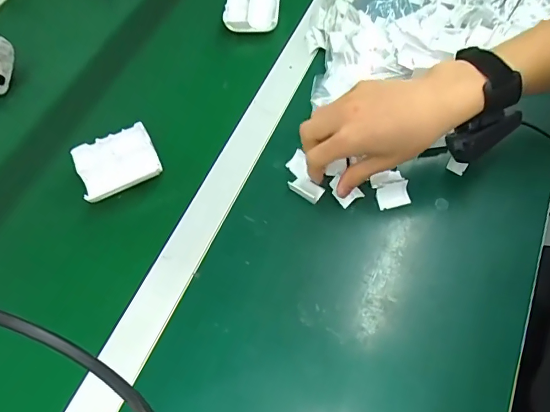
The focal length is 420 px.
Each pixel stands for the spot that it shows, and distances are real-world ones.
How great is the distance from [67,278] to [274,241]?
425 mm

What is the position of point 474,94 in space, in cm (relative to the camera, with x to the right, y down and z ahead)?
(16.4, -9.2, 33.1)

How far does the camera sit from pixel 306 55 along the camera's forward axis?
51.2 centimetres

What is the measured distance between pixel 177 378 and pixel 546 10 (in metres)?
0.555

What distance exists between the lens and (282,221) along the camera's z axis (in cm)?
42.1

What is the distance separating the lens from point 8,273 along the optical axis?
65.2 cm

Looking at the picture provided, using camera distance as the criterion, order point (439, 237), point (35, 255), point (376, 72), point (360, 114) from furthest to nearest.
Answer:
point (35, 255), point (376, 72), point (439, 237), point (360, 114)

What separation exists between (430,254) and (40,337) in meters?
0.321

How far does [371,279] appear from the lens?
0.387 m

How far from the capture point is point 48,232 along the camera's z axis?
2.206 feet

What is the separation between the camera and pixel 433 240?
0.398 meters

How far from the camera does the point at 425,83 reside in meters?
0.332

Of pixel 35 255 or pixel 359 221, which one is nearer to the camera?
pixel 359 221

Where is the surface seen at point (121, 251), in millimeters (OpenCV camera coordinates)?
(-248, 75, 696)

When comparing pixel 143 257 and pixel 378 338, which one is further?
pixel 143 257

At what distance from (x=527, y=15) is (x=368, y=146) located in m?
0.291

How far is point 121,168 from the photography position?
44.8 centimetres

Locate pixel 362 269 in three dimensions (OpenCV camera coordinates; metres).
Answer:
(0.084, 0.060, 0.393)

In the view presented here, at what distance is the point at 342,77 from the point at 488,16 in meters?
0.189

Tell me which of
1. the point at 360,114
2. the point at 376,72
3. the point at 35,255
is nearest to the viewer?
the point at 360,114

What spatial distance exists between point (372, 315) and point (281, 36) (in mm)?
385

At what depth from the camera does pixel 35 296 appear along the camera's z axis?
666mm
